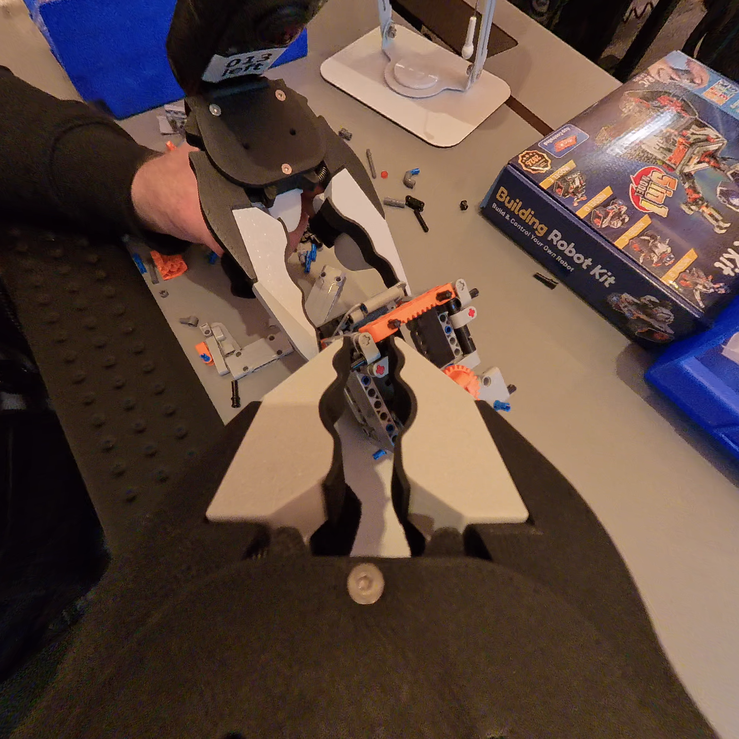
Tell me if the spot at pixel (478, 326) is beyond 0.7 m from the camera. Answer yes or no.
no
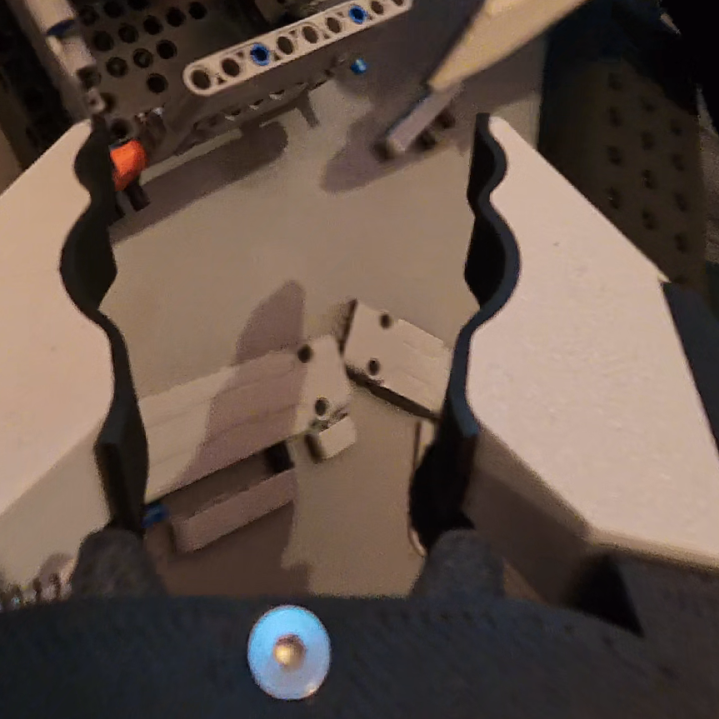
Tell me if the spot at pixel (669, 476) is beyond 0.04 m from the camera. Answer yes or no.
yes
